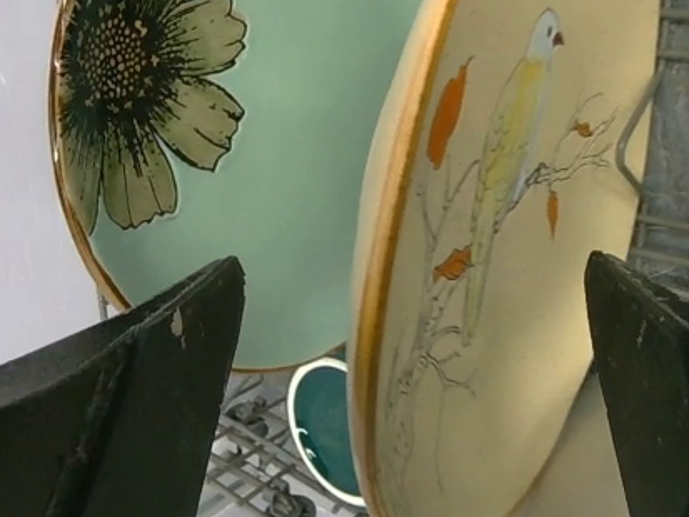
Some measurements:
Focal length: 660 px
If the gripper's lateral error is its position minus the dark green mug @ (326,429)'s, with rightward positive in the camera view, is that error positive or negative?
Answer:
positive
Which side of the cream bird plate @ (512,170) do I nudge, left or right, so it ends up farther from the middle of the image?
Answer:
left
